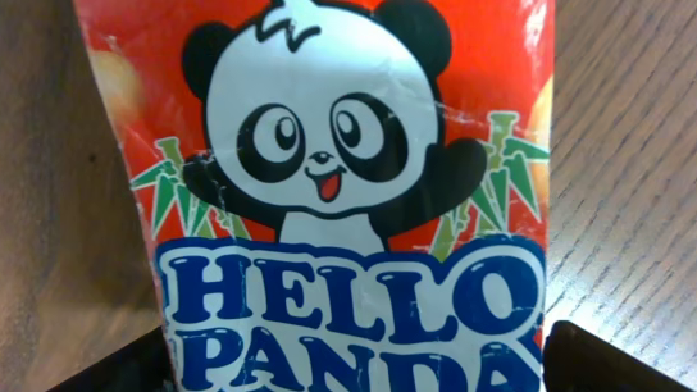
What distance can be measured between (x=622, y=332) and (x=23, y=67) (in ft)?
0.514

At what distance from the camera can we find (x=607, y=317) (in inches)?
4.01

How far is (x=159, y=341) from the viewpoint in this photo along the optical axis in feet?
0.276

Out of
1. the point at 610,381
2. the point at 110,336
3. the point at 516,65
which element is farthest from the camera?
the point at 110,336

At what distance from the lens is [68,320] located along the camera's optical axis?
11.0cm

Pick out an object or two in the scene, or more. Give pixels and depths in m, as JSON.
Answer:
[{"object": "pack", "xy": [356, 194], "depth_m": 0.051}]

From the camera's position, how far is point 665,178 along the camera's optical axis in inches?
3.68

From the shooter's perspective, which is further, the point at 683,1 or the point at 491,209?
the point at 683,1

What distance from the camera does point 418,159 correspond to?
0.049 meters

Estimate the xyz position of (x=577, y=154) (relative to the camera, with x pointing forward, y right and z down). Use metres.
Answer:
(0.093, 0.053, -0.010)

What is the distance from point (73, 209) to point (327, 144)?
84 millimetres

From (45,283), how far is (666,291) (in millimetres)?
157

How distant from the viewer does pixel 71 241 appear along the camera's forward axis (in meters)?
0.105

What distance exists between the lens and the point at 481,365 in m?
0.053

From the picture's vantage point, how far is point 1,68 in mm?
96

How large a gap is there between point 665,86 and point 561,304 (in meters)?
0.056

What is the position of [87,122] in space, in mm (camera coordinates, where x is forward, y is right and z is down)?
(98, -60, -17)

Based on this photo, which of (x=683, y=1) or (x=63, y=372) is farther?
(x=63, y=372)
